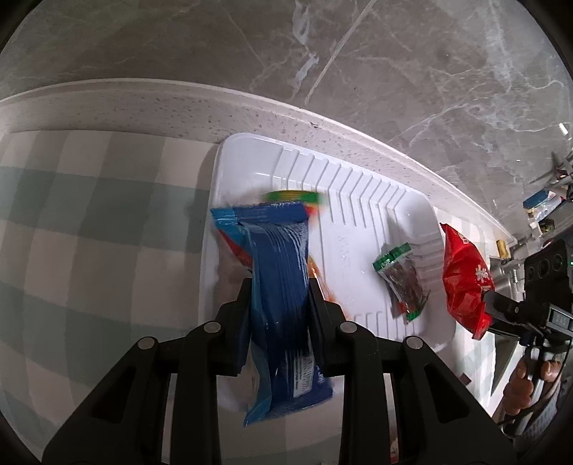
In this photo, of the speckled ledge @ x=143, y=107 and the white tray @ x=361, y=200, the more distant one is the white tray.
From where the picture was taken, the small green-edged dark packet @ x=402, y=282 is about 221 mm away.
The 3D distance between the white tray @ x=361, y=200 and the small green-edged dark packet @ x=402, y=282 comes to 115 mm.
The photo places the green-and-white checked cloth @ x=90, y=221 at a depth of 138 mm.
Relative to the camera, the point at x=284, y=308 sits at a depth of 95 mm.
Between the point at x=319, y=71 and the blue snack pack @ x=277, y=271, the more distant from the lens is the point at x=319, y=71.
